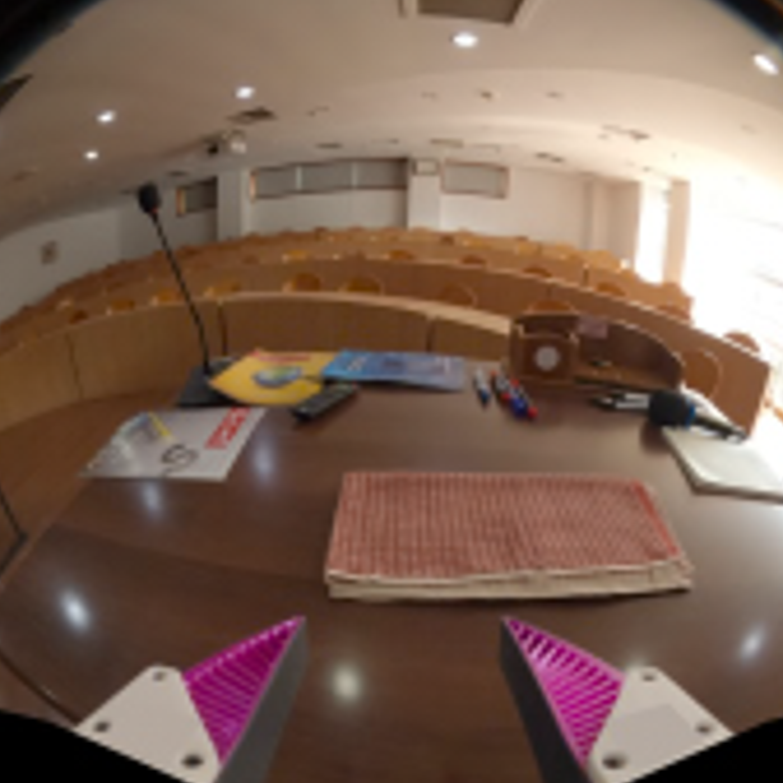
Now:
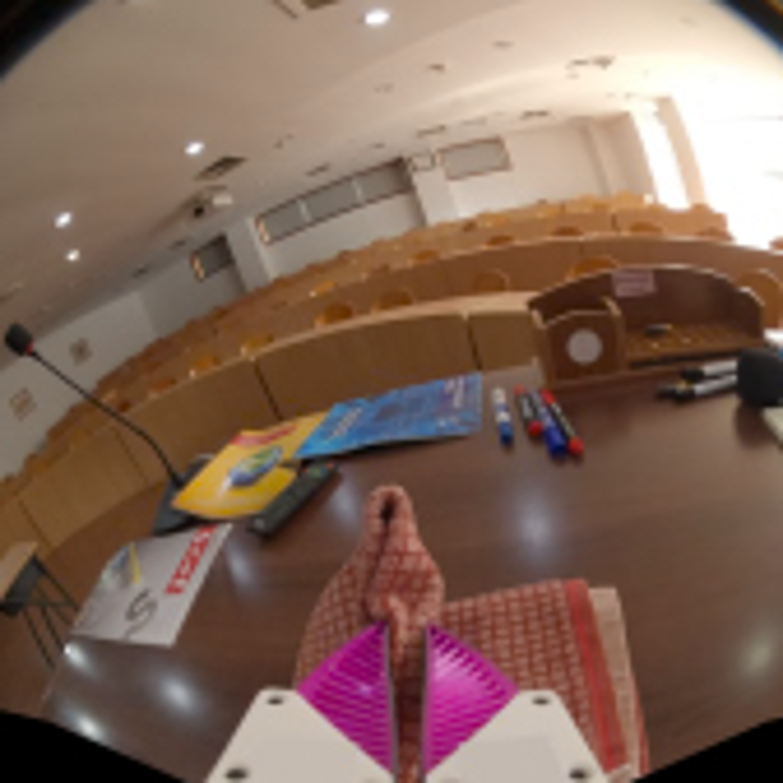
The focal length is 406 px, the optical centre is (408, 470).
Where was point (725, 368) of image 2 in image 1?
[641, 398]
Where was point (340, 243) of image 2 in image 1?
[319, 219]
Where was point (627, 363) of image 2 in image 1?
[573, 377]
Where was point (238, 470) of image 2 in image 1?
[263, 375]
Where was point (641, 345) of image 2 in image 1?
[586, 368]
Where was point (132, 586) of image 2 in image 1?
[161, 440]
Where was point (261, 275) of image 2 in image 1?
[236, 227]
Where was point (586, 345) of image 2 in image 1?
[548, 357]
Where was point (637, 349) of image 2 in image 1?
[582, 370]
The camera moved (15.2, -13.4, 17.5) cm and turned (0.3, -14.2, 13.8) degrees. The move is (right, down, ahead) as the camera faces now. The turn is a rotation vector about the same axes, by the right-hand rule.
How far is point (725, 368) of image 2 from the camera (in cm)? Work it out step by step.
Same point in image 1: (641, 398)
Lens distortion: too large to triangulate
Depth by eye ≈ 43.0 cm
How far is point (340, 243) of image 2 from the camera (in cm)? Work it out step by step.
Same point in image 1: (319, 219)
Lens distortion: too large to triangulate
Depth by eye ≈ 622.0 cm
